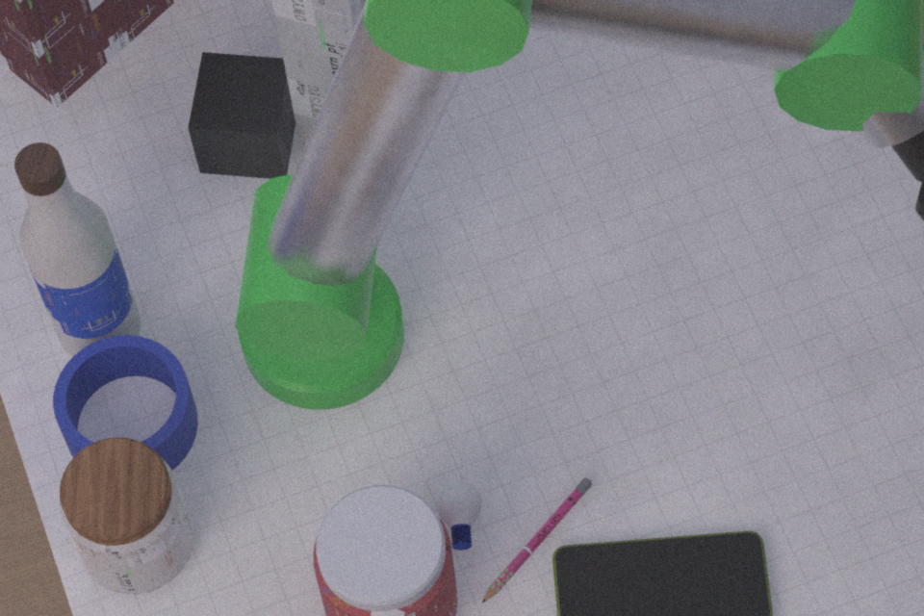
What is the distance between the camera and point [50, 582]?
Options: 1.8 m | 2.8 m
Answer:
2.8 m
How far is the bottle @ [72, 254] from where the picture was taken?
Options: 2.9 m | 0.6 m | 1.7 m | 1.0 m
Answer:
1.7 m
how far is the bottle @ [72, 254] from the jar @ [125, 516] in real life
Options: 0.2 m | 0.8 m | 0.4 m
Answer:
0.2 m
The jar @ [125, 516] — depth?
Options: 3.5 m | 7.5 m | 1.7 m
Answer:
1.7 m
What is the Euclidean distance between the cube @ [242, 116] and point [590, 596]?
Options: 0.2 m | 0.4 m
Answer:
0.4 m
I want to know how far the cube @ [242, 116] is from the camera.
Options: 3.5 m | 1.8 m | 1.0 m
Answer:
1.8 m
Which is at a greater distance from the camera, point [239, 160] or point [348, 582]?
Options: point [239, 160] | point [348, 582]
Answer:
point [239, 160]
How far off is point [245, 340] from whoever took this picture?
Options: 3.1 m | 1.7 m
Answer:
1.7 m
